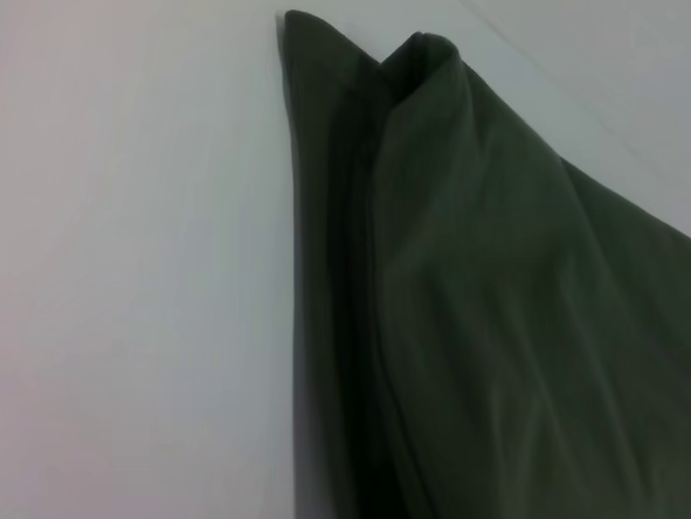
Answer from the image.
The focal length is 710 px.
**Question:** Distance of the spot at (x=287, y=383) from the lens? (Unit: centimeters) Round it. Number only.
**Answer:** 20

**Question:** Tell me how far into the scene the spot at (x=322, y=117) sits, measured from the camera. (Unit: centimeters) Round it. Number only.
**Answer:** 25

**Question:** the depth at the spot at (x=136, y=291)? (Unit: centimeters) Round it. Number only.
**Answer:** 18

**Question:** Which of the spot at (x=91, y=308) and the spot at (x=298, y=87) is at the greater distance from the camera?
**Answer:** spot at (x=298, y=87)

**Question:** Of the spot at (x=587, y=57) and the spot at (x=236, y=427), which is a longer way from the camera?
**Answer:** spot at (x=587, y=57)

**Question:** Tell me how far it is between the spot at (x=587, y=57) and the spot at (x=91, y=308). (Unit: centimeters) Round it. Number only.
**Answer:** 39

